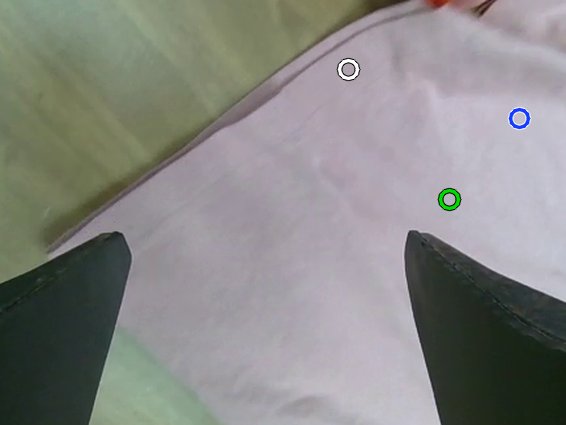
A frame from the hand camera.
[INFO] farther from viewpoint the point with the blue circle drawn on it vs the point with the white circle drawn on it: point with the blue circle drawn on it
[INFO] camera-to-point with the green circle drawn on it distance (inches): 11.8
